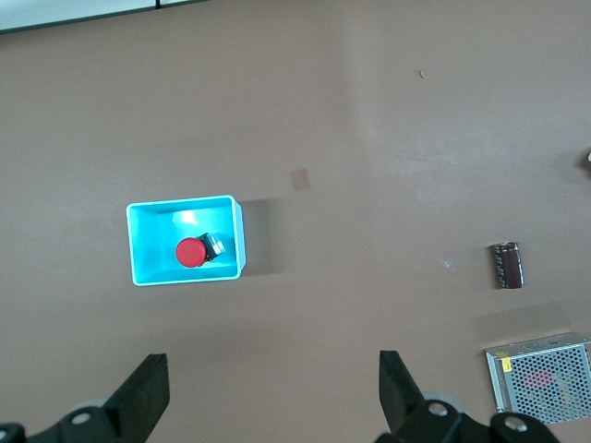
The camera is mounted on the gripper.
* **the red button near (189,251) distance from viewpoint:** 45.0 centimeters
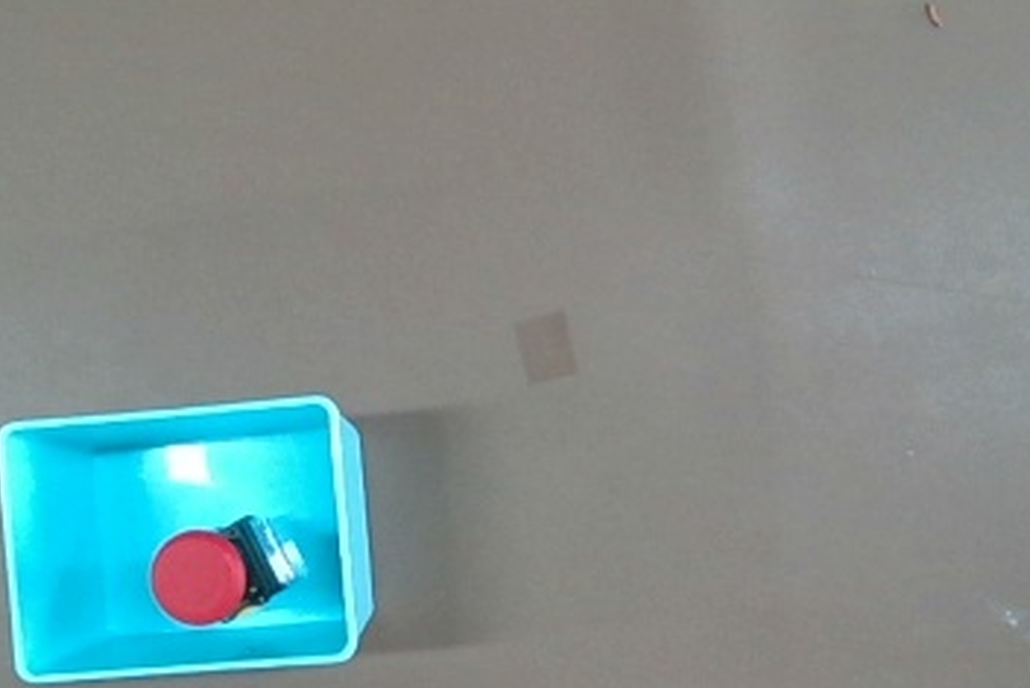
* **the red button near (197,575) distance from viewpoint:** 45.0 centimeters
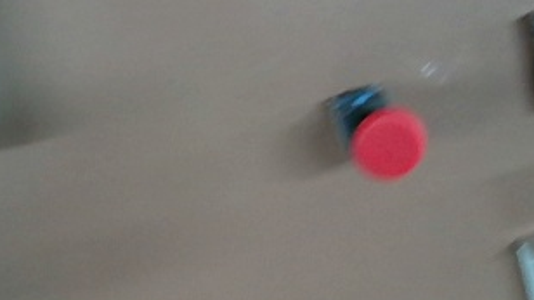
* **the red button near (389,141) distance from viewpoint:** 35.0 centimeters
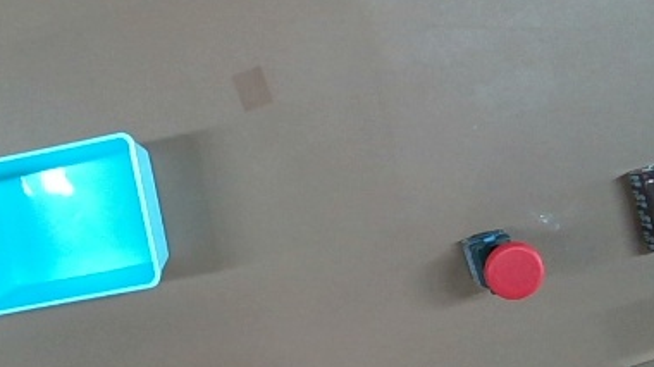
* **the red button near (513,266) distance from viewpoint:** 43.6 centimeters
